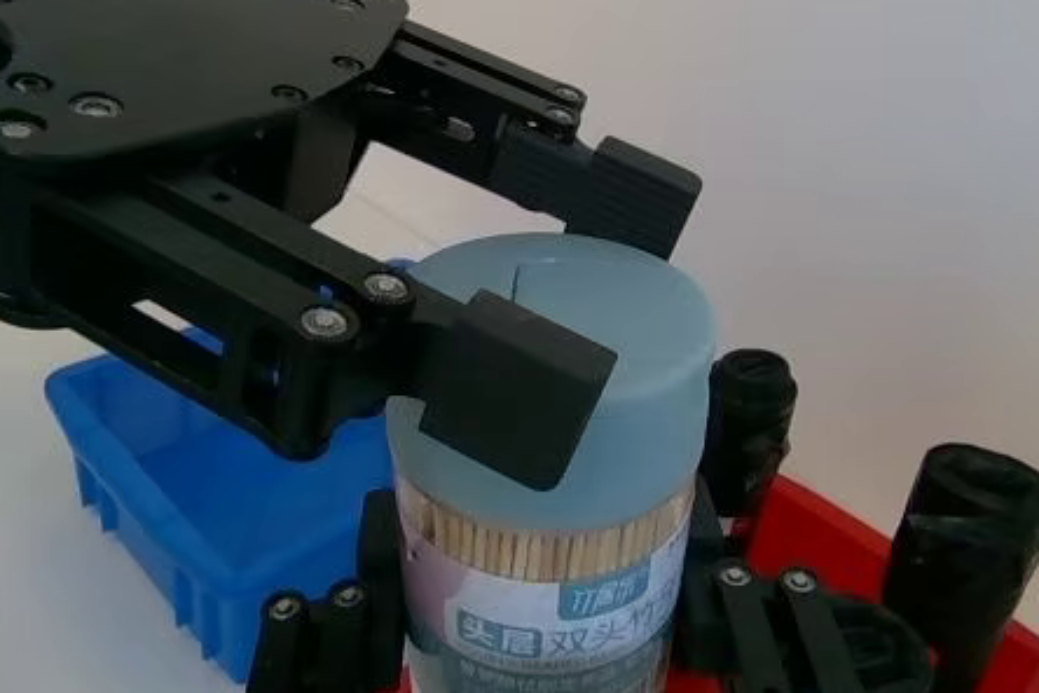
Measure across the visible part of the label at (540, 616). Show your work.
Physical size ≈ 3.8 cm
Edge pixels: (414, 621), (673, 612)
Size in pixels = sqrt((673 - 414)^2 + (621 - 612)^2) = 259 px
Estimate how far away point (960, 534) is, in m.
0.315
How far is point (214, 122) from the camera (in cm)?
11.4
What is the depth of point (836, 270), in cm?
51.5
